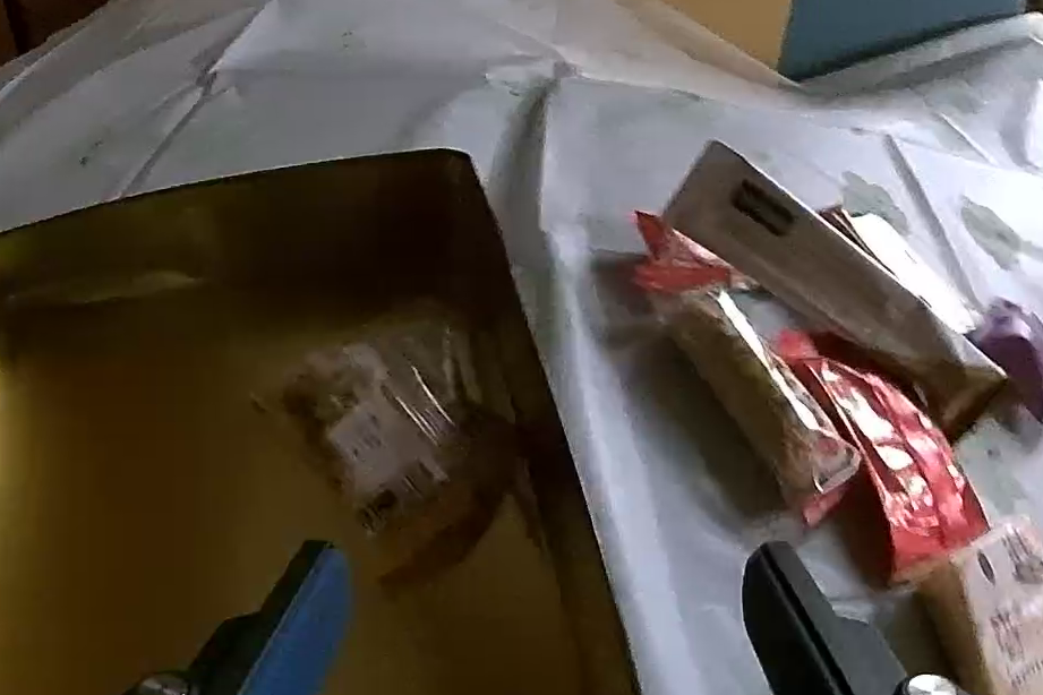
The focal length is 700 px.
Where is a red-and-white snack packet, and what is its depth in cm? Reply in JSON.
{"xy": [683, 279], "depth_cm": 28.1}
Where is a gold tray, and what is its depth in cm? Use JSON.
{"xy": [66, 472], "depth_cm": 22.2}
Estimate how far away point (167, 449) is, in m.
0.233
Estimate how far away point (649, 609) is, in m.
0.208
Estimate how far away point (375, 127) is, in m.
0.379
